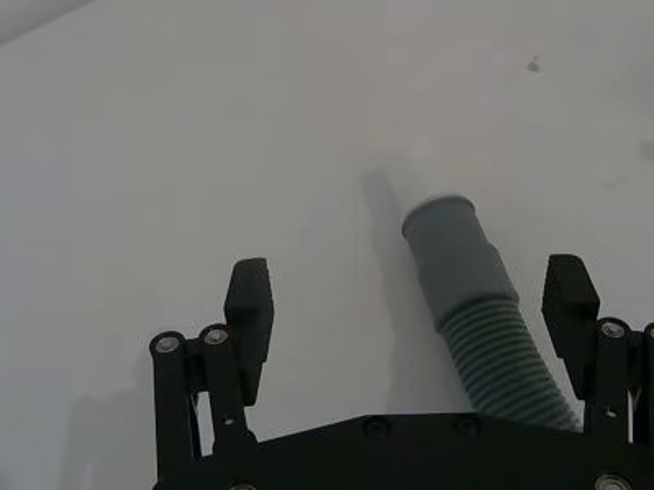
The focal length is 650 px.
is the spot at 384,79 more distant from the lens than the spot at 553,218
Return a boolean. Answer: true
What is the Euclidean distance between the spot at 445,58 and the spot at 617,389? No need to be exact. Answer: 0.19 metres or so.
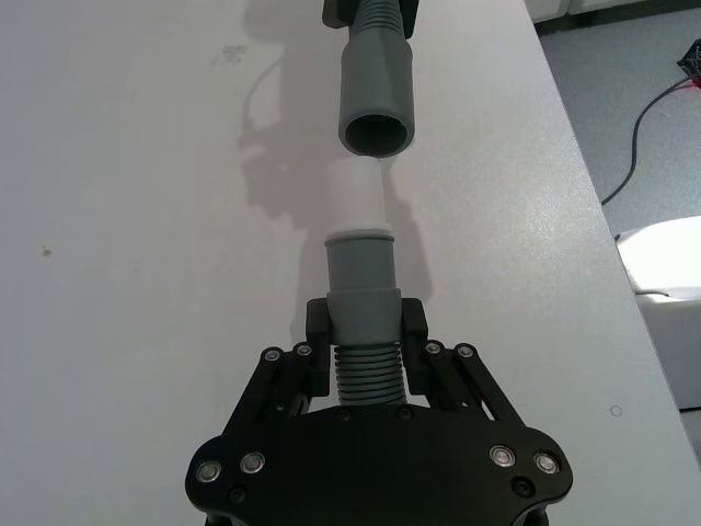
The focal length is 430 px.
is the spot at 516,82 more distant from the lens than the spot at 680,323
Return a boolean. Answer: false
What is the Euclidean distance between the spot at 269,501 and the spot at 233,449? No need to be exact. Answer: 0.02 metres or so.
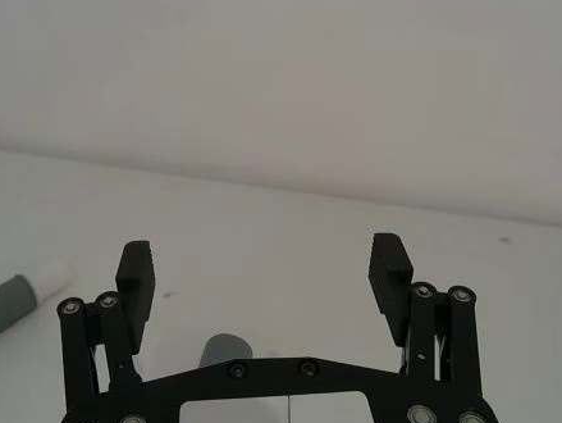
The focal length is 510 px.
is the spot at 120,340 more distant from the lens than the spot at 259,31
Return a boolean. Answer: false
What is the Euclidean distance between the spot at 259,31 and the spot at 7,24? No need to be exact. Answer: 0.23 metres or so.
